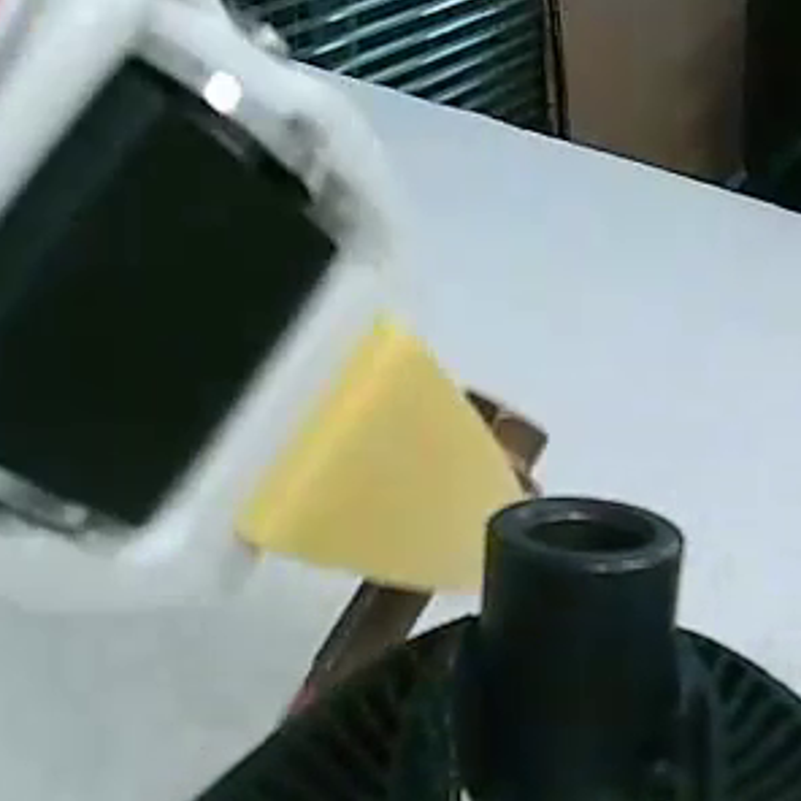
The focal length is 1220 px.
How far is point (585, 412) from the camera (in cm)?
35.8
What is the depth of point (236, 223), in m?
0.108
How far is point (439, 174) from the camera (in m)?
0.482
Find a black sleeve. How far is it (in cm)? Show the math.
Position in the image: (583, 602)
Opposite edges: (455, 700), (677, 704)
Apparent size = √((677 − 455)² + (704 − 700)²) = 222 px
True size ≈ 2.2 cm
Distance from the camera = focal length × true size ÷ apparent size = 1220 × 2.2 ÷ 222 = 12.1 cm
